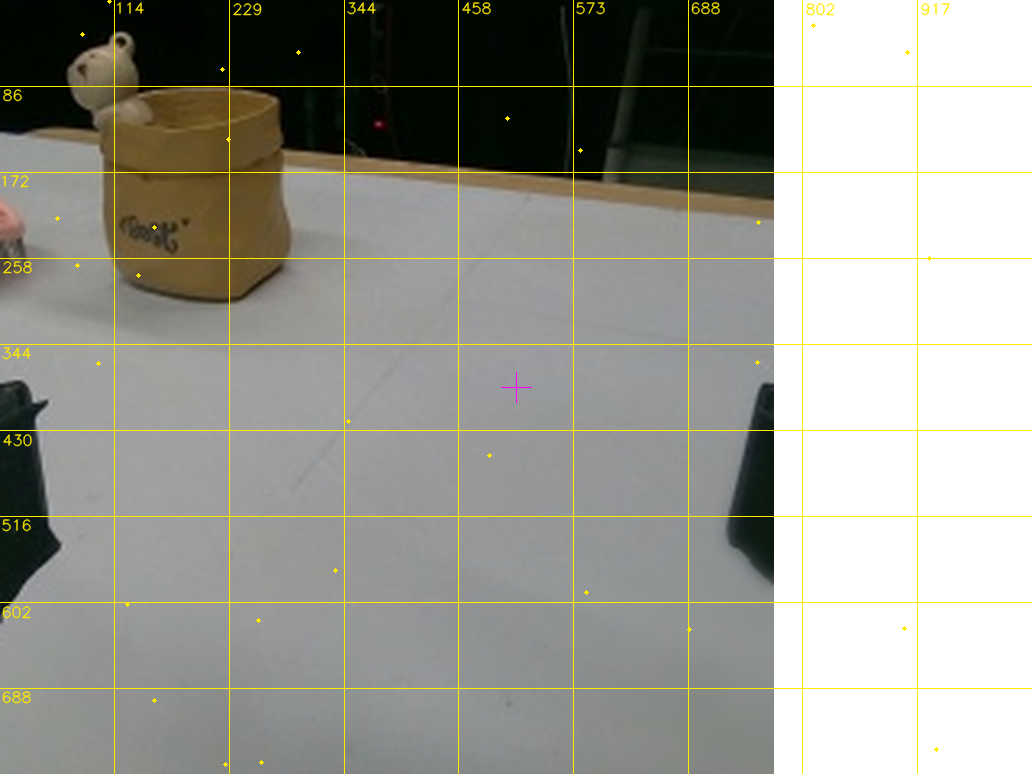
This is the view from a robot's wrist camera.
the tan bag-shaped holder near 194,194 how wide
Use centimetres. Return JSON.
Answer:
{"answer_cm": 7.7}
